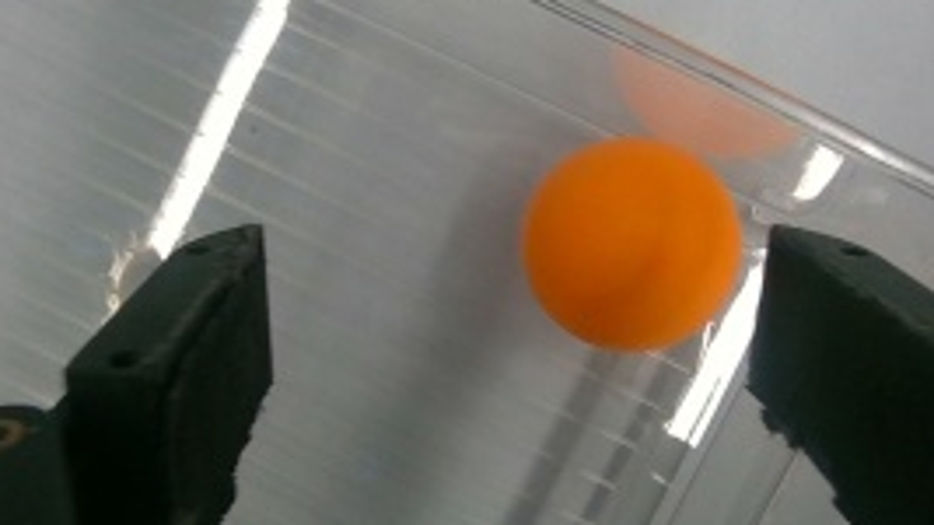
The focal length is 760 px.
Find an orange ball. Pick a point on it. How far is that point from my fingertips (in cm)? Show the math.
Where the fingertips would meet: at (512, 278), depth ≈ 11.4 cm
Orange ball: at (631, 218), depth ≈ 13.3 cm
Forward = object depth - fingertip depth = 13.3 - 11.4 = 1.9 cm
Right of the fingertips ≈ 2.2 cm
Down from the fingertips ≈ -0.9 cm
Total distance = sqrt(forward^2 + right^2 + down^2) = sqrt(1.9^2 + 2.2^2 + (-0.9)^2) = 3.0 cm
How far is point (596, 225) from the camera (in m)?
0.134
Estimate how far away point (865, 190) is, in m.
0.169
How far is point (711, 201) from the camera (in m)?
0.134
